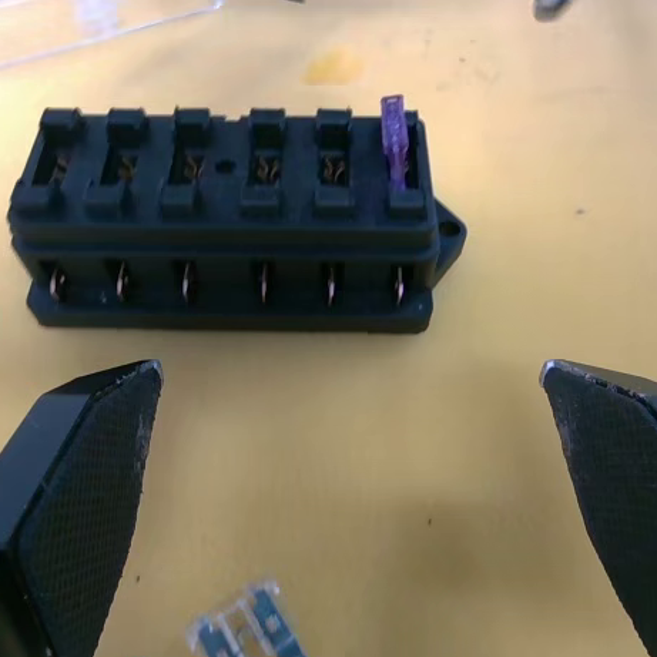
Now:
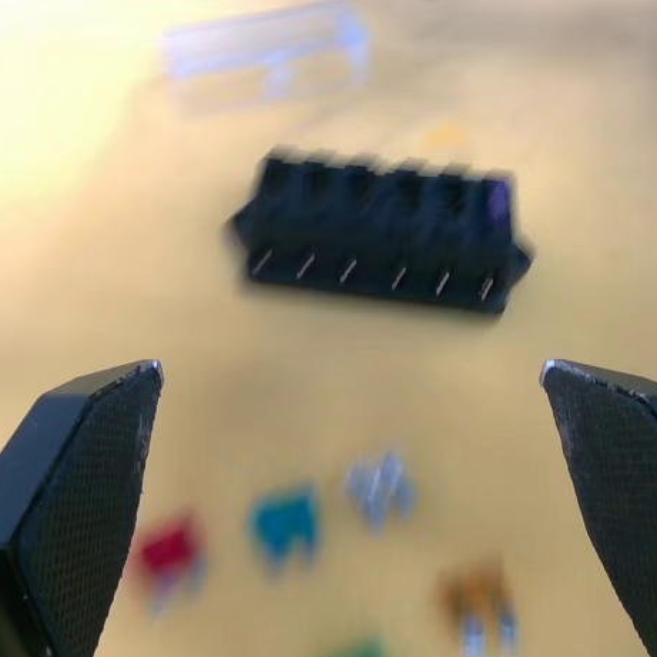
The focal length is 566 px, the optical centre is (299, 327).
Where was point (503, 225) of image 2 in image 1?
[415, 184]
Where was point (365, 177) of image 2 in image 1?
[205, 126]
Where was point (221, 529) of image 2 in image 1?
out of view
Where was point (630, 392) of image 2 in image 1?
on the gripper
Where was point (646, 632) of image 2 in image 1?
on the gripper
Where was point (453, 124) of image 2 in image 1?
[345, 52]
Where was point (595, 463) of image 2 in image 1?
on the gripper
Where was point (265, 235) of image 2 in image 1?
[50, 239]
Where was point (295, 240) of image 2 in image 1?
[97, 241]
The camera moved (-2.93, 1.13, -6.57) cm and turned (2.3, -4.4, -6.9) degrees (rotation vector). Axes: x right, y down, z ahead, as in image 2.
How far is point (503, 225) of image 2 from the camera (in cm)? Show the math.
In image 1: (415, 184)
Lens distortion: small
With the camera's turn undone = (415, 184) rotated by (-2.3, 4.4, 6.9) degrees = (475, 223)
Disparity in x = 475 - 503 = -28 px
Pixels from centre = 475 - 299 = 176 px
Depth = (focal length * move right - pixels from centre * move ahead) / disparity = (566 * (-2.93) - 176 * (-6.57)) / (-28) = (-1658.38 - (-1156.32)) / (-28) = -502.06 / (-28) = 17.9 cm
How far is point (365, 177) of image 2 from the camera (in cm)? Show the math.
In image 1: (205, 126)
Lens distortion: small
With the camera's turn undone = (205, 126) rotated by (-2.3, 4.4, 6.9) degrees = (273, 146)
Disparity in x = 273 - 365 = -92 px
Pixels from centre = 273 - 299 = -26 px
Depth = (focal length * move right - pixels from centre * move ahead) / disparity = (566 * (-2.93) - (-26) * (-6.57)) / (-92) = (-1658.38 - 170.82) / (-92) = -1829.2 / (-92) = 19.9 cm
